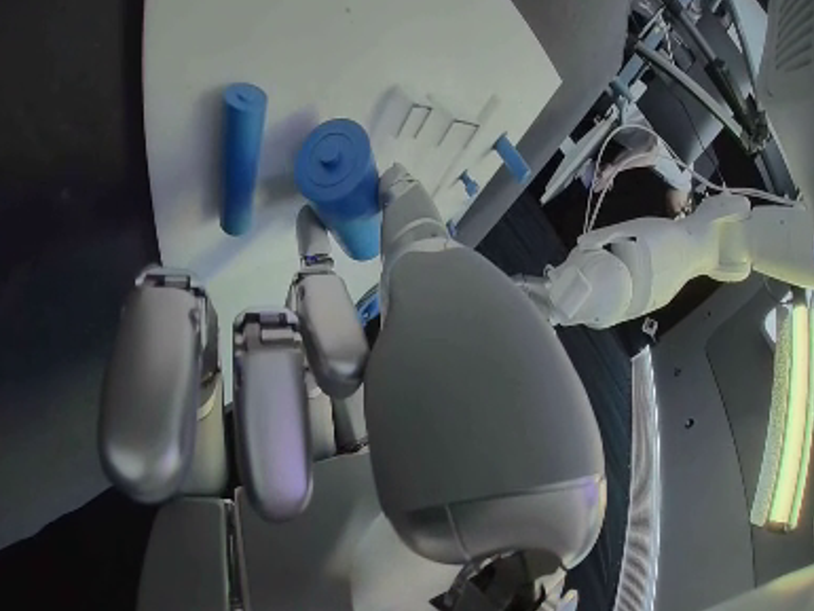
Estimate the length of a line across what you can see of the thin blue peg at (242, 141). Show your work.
Actual size ≈ 4.8 cm
Endpoints: (239, 233), (245, 83)
Size in the image = √((245 - 239)² + (233 - 83)²) = 150 px
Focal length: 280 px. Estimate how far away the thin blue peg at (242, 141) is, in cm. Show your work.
Depth = focal length · actual size / size in the image = 280 · 4.8 / 150 = 9.0 cm
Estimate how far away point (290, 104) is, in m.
0.100
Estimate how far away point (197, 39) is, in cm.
6.0
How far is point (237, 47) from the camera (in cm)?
7.0
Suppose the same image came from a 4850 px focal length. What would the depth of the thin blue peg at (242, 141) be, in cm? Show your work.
Depth = focal length · actual size / size in the image = 4850 · 4.8 / 150 = 155.2 cm
